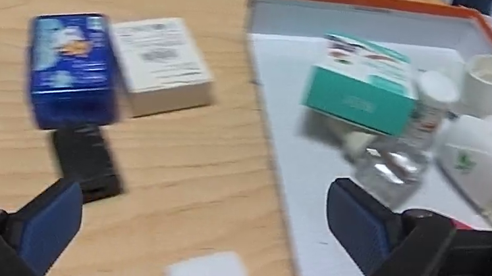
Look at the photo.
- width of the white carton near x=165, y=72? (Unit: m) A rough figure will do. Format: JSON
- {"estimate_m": 0.06}
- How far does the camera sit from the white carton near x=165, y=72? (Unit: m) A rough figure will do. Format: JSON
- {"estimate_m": 0.34}
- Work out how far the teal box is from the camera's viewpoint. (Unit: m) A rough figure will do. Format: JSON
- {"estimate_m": 0.30}
